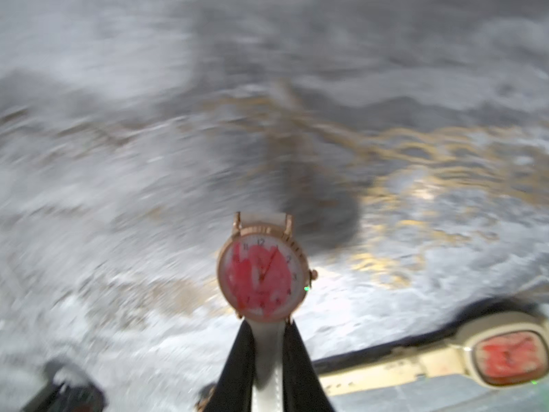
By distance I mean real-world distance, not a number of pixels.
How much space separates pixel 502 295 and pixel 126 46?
0.663 feet

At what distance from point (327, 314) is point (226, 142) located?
101 mm

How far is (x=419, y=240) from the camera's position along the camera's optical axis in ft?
0.35

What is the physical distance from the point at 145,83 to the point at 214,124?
0.120 ft

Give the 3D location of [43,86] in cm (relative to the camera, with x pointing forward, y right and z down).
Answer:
(11.2, -11.7, -5.6)

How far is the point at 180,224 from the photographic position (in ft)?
0.41

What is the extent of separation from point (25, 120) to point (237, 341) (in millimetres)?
154

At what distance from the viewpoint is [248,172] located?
0.11 metres

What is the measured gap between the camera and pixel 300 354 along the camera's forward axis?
0.243 ft

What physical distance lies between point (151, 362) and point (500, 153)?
0.762 feet

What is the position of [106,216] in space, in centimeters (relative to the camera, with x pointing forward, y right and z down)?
(13.2, -9.8, 0.5)

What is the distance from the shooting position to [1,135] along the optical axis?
12.5cm

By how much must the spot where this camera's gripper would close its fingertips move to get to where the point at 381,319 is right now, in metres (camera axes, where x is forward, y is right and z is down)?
(0.029, 0.058, 0.007)

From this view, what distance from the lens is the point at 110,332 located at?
0.544 feet

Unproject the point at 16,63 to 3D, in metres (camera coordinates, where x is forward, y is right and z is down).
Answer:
(0.110, -0.129, -0.067)

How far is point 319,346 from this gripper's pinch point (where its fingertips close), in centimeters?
5.8

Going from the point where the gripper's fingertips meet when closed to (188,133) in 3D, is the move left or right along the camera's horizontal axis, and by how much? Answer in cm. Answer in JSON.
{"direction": "left", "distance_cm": 4.0}

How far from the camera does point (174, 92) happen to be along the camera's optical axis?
0.339 ft

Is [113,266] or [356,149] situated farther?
[113,266]

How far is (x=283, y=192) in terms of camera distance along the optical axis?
111 mm

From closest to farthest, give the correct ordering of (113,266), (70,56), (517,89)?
1. (517,89)
2. (70,56)
3. (113,266)

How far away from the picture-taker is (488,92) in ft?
0.28

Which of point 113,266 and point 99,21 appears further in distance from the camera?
point 113,266

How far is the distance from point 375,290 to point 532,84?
0.10 m

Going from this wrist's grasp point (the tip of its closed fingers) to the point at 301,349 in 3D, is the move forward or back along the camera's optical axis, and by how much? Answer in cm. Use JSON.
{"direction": "back", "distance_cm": 2.0}

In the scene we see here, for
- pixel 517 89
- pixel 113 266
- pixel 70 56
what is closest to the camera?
pixel 517 89
